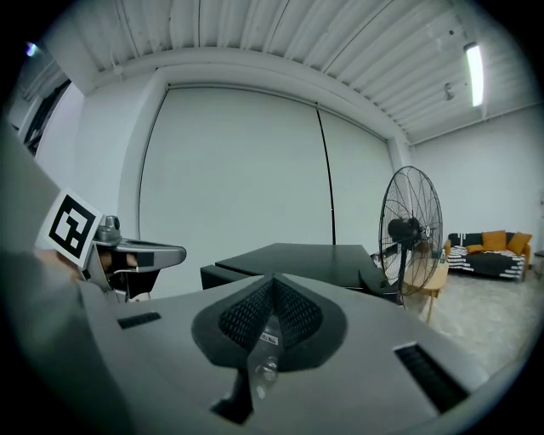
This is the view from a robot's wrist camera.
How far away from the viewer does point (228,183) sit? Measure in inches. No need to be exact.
37 in
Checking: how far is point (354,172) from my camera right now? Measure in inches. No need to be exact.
56 in
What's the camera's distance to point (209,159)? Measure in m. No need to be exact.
0.91 m
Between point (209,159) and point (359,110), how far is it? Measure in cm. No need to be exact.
205 cm
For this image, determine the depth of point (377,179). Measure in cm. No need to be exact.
159 cm
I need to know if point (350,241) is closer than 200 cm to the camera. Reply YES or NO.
YES
